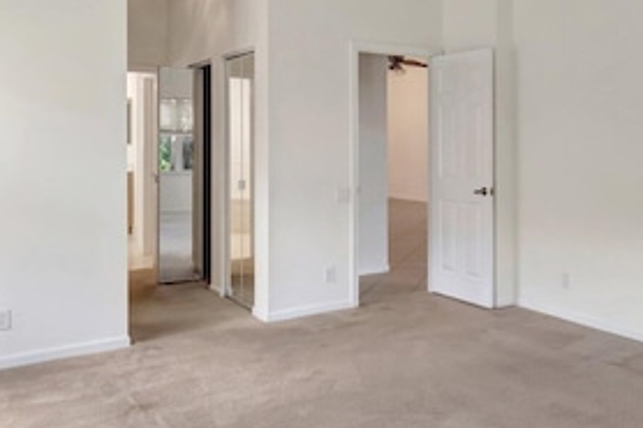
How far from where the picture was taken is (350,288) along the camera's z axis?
5976 mm

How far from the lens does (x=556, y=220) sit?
5.34 metres

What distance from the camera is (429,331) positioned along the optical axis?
5.21 meters

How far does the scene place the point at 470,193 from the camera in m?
5.81

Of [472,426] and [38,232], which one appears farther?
[38,232]

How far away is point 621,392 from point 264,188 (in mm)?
2893

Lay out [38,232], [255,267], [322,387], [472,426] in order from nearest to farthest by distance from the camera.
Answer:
1. [472,426]
2. [322,387]
3. [38,232]
4. [255,267]

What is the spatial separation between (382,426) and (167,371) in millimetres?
1573

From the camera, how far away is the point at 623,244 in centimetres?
475

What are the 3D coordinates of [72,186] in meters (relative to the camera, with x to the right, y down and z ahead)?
(-1.48, -0.19, 5.02)

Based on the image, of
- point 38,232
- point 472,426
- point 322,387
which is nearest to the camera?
point 472,426

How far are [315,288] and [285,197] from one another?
736 mm

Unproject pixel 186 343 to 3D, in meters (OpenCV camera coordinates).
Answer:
(-0.83, 0.82, 5.28)

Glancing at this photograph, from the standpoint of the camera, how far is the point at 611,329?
4894mm

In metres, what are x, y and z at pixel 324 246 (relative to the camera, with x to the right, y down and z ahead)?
(0.05, 0.23, 5.85)

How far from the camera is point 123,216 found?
5.12m

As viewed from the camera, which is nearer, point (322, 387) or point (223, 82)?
point (322, 387)

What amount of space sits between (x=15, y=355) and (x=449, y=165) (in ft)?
10.6

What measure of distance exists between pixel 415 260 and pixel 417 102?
20.9 feet

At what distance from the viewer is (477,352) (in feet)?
15.3

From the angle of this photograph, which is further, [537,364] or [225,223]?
[225,223]

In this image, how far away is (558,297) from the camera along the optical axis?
17.7 feet

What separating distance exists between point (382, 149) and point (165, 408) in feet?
13.0
